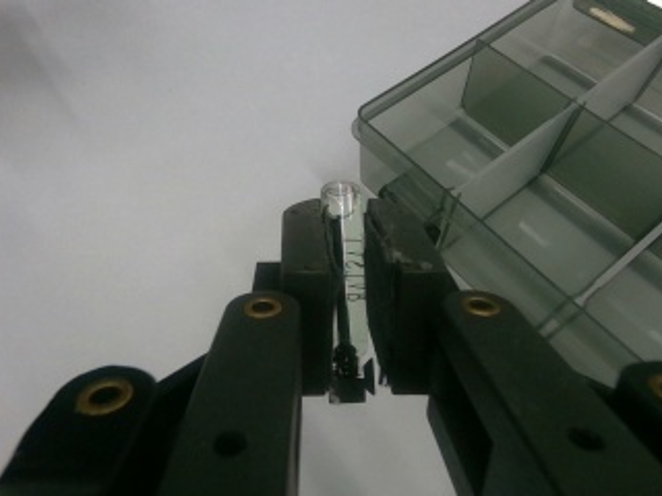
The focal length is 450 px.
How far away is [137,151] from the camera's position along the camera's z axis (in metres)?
0.220

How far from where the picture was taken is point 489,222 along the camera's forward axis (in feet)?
0.611

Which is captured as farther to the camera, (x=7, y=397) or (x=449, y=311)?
(x=7, y=397)

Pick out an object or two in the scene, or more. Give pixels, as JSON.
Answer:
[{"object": "small clear tube", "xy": [344, 220]}, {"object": "smoky clear plastic organizer box", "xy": [600, 174]}]

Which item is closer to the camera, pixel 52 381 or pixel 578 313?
pixel 578 313

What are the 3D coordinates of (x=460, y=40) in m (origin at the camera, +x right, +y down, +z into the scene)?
(0.069, -0.111, 0.242)

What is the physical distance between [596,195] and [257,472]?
180 mm

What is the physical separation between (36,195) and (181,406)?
7.62 inches

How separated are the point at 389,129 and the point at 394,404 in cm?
10.6

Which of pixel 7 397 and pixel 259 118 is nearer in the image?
pixel 7 397

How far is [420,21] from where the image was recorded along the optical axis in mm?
252

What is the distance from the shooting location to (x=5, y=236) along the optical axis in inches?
7.91

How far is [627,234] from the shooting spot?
179mm

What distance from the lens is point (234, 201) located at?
0.202m

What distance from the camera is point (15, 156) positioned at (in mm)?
224

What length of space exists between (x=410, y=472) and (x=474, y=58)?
160 mm

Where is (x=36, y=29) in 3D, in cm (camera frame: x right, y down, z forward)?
(-18.5, -13.7, 27.2)

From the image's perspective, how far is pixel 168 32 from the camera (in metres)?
0.263
